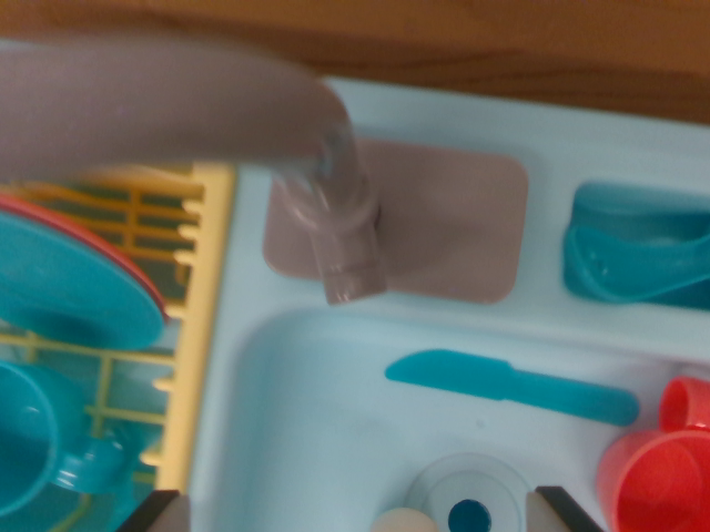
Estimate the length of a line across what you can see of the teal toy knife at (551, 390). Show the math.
Physical size ~ 10.3 cm
Edge pixels: (396, 360), (638, 408)
Size in the image = sqrt((638 - 396)**2 + (408 - 360)**2) = 247 px
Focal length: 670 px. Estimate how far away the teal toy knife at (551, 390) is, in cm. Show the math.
Depth = focal length * physical size / size in the image = 670 * 10.3 / 247 = 27.9 cm
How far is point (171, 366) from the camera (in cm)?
29.5
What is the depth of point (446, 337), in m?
0.292
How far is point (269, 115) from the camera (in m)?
0.095
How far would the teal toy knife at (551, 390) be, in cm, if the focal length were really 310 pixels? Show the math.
Depth = focal length * physical size / size in the image = 310 * 10.3 / 247 = 12.9 cm
